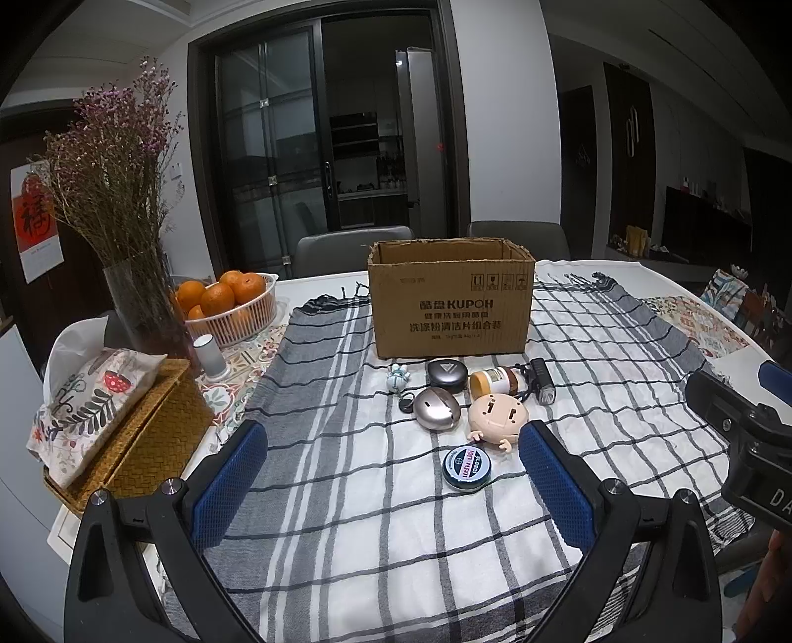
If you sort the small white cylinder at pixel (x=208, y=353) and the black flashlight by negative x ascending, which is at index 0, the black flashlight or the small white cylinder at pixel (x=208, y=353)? the black flashlight
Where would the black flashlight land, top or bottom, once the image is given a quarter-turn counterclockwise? top
